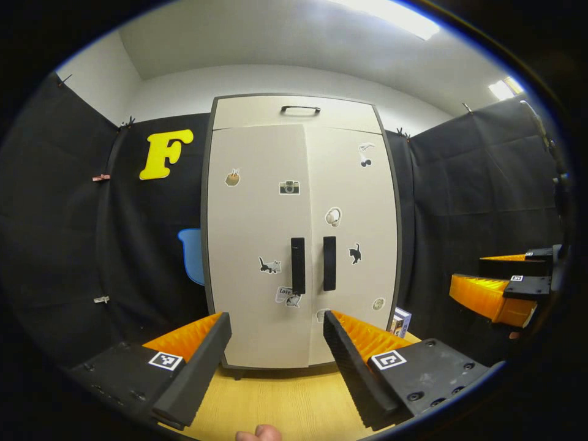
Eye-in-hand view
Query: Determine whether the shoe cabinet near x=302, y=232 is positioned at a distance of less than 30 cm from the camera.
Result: Nope.
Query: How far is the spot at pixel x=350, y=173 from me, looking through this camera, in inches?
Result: Roughly 18.7 in.
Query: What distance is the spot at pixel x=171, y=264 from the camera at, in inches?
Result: Roughly 31.0 in.
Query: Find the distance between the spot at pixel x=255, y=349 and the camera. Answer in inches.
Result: Roughly 16.8 in.
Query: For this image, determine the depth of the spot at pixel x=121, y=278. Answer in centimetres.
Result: Roughly 65.7 cm.
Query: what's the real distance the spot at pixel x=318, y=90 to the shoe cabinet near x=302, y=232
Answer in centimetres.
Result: Roughly 126.3 cm.
